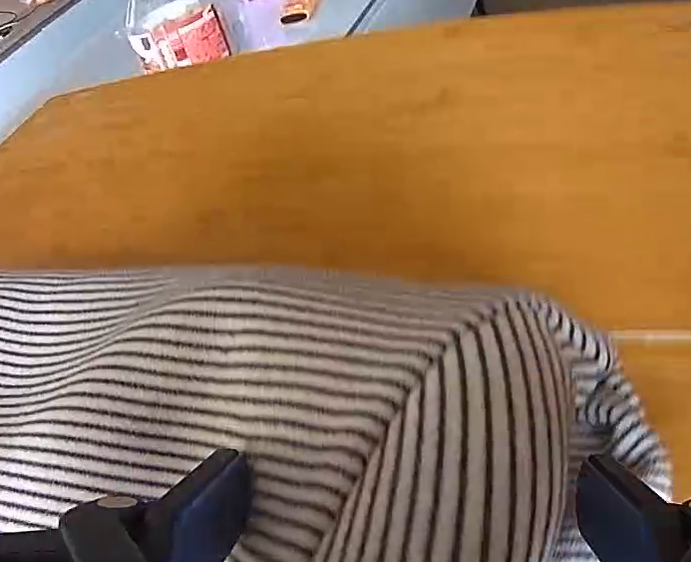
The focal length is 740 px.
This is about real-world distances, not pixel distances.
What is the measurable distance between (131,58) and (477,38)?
29.06 inches

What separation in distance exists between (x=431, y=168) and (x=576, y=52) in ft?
0.392

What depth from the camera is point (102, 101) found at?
1.785 ft

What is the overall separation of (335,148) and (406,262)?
108 millimetres

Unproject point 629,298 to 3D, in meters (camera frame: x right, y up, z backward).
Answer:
(0.092, -0.006, -0.231)

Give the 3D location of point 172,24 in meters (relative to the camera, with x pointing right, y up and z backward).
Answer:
(-0.200, 0.289, -0.796)

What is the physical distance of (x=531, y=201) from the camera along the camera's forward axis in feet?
0.937

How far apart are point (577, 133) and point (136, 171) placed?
0.819 feet

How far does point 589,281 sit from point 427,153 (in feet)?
0.392

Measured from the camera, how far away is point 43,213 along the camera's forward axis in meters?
0.424

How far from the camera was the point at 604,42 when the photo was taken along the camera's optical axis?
372 mm

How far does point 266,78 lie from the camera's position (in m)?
0.466

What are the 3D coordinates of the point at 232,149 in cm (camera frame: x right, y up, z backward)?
(-6.2, 7.2, -40.1)

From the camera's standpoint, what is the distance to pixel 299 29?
875 mm

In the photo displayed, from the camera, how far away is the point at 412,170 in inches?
12.98

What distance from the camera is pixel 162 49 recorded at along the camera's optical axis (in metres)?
0.805

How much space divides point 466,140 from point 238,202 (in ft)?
0.365

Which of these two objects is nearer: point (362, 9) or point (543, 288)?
point (543, 288)

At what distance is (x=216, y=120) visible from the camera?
0.438 meters
